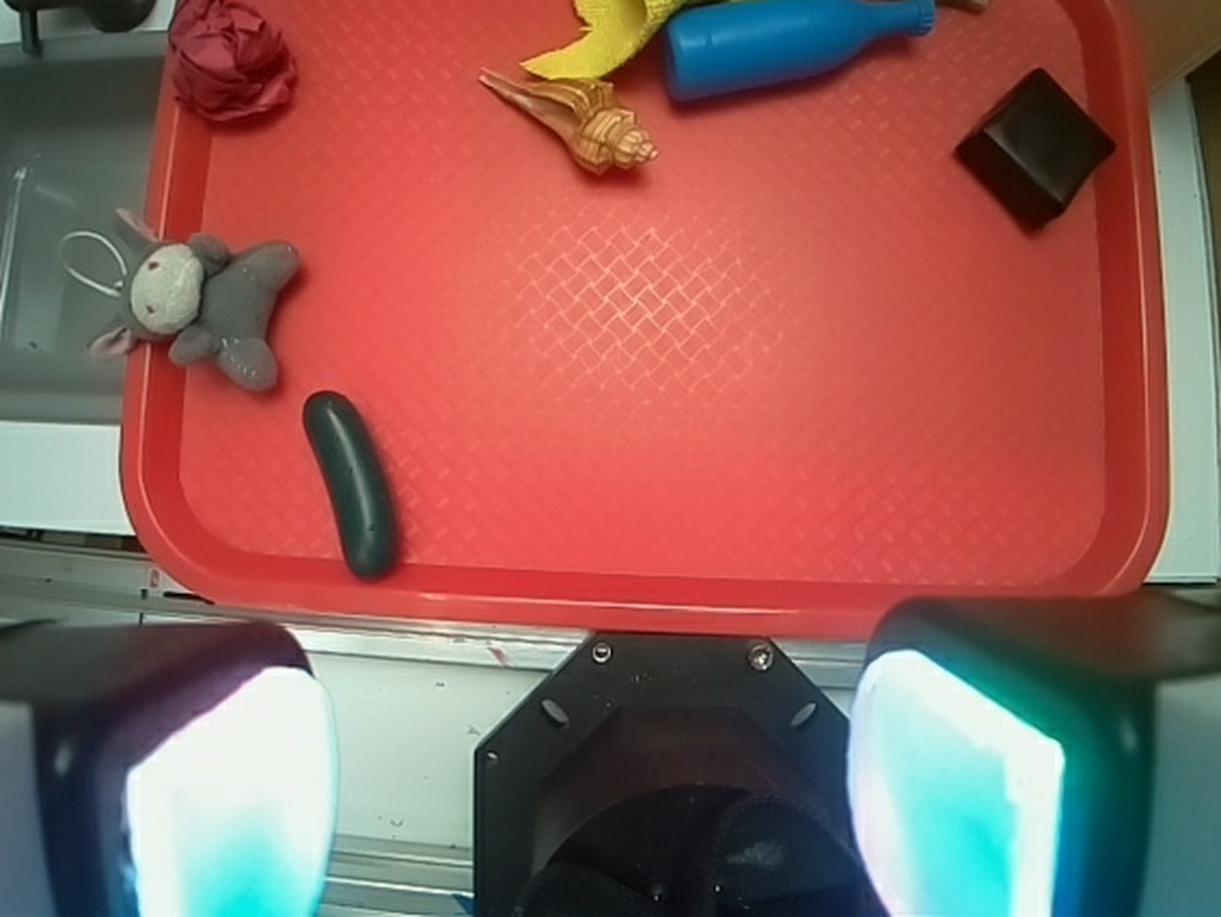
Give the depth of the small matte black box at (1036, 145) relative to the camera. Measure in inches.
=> 10.6 inches
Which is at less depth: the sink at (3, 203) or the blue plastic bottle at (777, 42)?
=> the blue plastic bottle
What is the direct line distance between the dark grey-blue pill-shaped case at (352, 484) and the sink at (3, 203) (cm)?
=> 24.0 centimetres
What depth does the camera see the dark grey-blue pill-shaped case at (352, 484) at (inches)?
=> 10.8 inches
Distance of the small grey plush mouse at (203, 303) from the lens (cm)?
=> 29.0 centimetres
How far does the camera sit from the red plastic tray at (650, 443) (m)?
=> 0.287 metres
